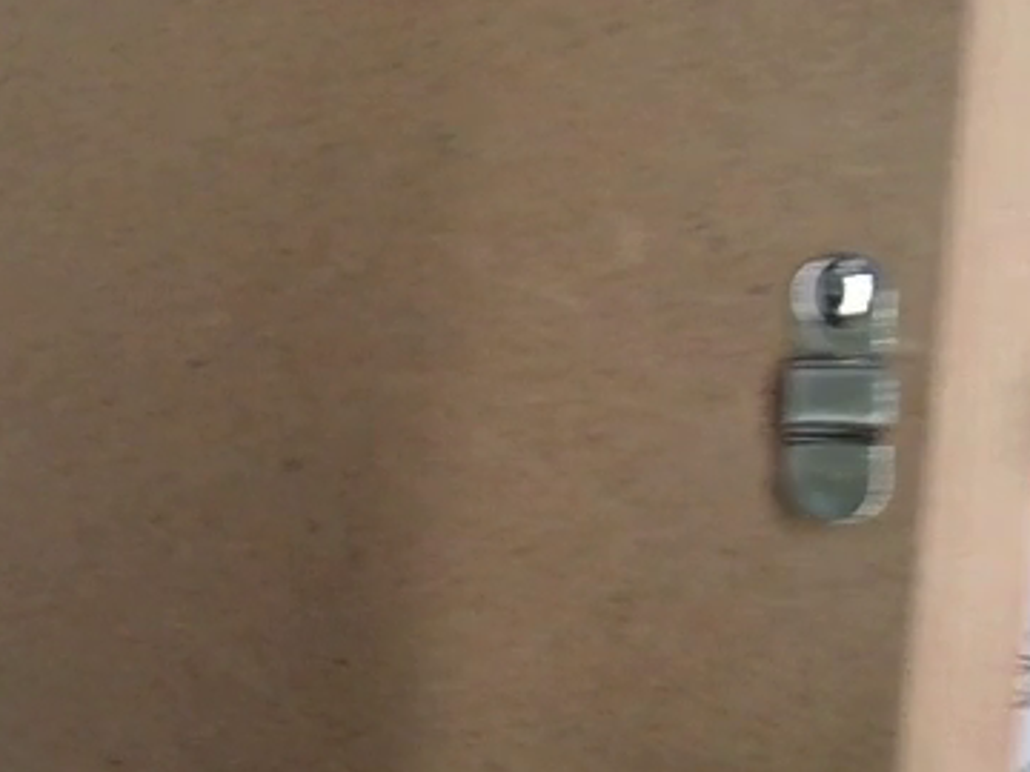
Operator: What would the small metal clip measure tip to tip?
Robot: 2.3 centimetres.
